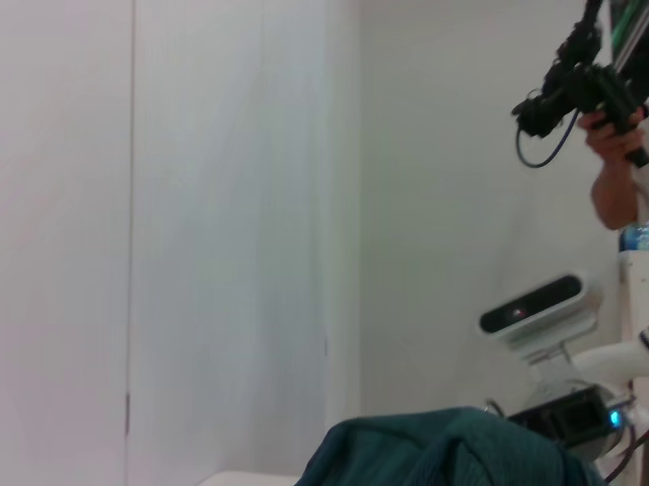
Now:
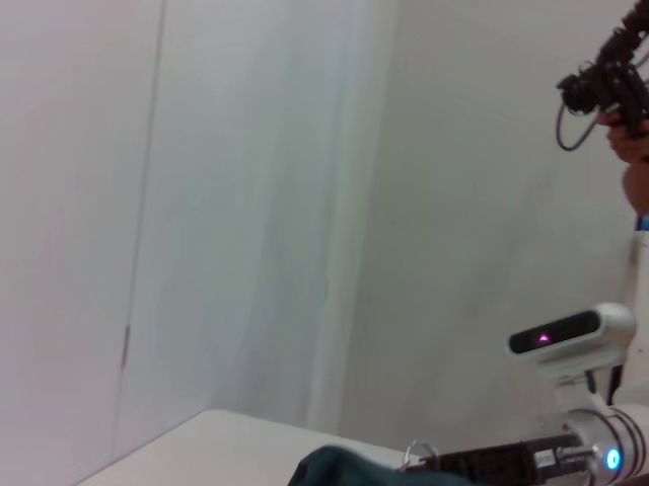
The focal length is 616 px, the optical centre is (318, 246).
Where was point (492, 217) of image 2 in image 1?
[479, 257]
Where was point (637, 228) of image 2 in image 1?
[620, 249]
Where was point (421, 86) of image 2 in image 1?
[392, 144]
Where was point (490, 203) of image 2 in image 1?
[475, 243]
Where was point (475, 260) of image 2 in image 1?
[470, 301]
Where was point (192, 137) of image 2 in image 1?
[170, 212]
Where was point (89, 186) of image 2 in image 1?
[77, 264]
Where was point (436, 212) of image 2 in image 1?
[425, 259]
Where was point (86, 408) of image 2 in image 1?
[95, 475]
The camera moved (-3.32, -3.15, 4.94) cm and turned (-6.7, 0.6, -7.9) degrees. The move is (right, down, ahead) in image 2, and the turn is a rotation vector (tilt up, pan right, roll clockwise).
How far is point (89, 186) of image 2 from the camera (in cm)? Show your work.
Match in image 1: (77, 264)
Lens distortion: small
Corrected for the turn = (77, 264) rotated by (6.7, -0.6, 7.9) degrees = (73, 158)
Parallax in y = 158 - 186 = -28 px
Pixels from centre = 158 - 246 = -88 px
Depth = (focal length × move down - pixels from centre × move ahead) / parallax = (616 × (-3.15) - (-88) × 4.94) / (-28) = (-1940.4 - (-434.72)) / (-28) = -1505.68 / (-28) = 53.8 cm
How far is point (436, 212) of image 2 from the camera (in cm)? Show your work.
Match in image 1: (425, 259)
Lens distortion: small
Corrected for the turn = (425, 259) rotated by (6.7, -0.6, 7.9) degrees = (421, 201)
Parallax in x = 421 - 436 = -15 px
Pixels from centre = 421 - 318 = 103 px
Depth = (focal length × move right - pixels from centre × move ahead) / parallax = (616 × (-3.32) - 103 × 4.94) / (-15) = (-2045.12 - 508.82) / (-15) = -2553.94 / (-15) = 170.3 cm
